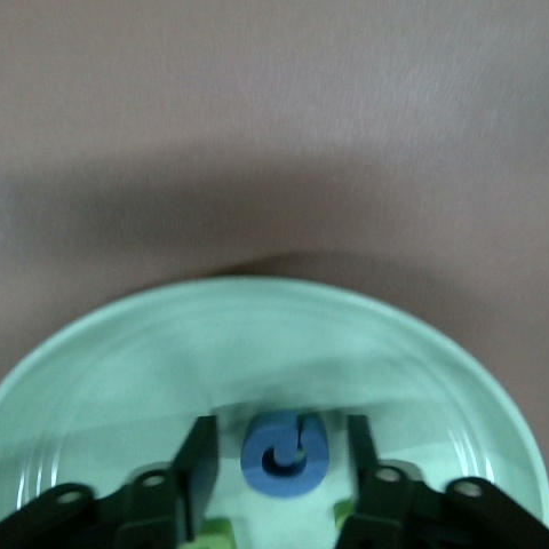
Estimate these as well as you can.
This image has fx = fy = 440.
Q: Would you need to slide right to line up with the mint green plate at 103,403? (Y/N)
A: N
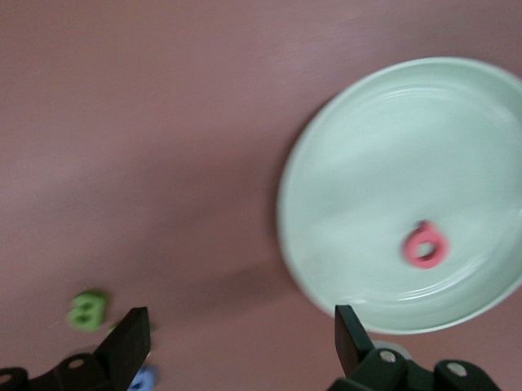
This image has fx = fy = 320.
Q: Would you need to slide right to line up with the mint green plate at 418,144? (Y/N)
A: Y
